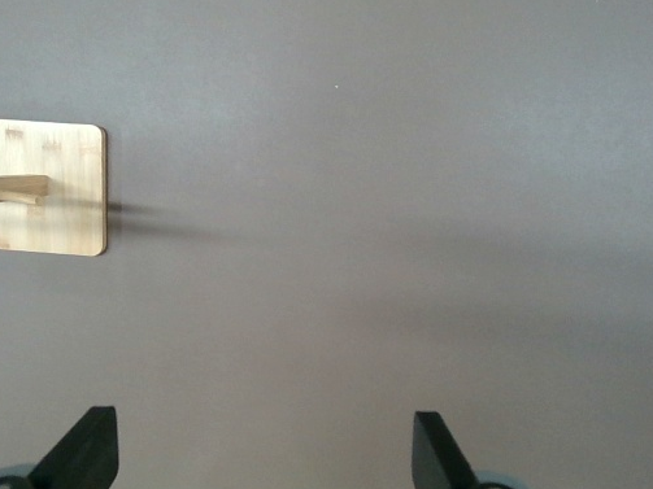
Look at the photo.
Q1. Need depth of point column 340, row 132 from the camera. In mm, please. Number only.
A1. 603

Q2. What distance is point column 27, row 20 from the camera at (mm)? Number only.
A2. 573

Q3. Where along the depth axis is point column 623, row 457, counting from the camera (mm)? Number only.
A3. 681

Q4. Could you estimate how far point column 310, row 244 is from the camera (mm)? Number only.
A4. 624

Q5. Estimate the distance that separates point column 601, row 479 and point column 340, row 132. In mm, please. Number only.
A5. 574

